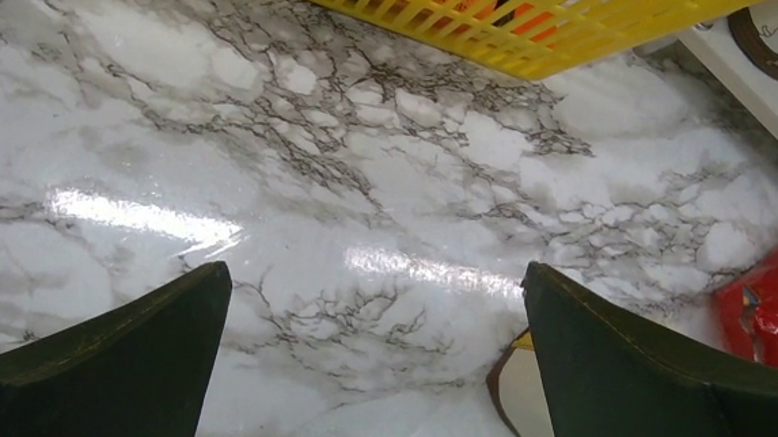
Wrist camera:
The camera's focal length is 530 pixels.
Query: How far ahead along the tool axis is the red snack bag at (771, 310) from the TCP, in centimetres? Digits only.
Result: 13.1
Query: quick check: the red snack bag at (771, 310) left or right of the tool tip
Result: right
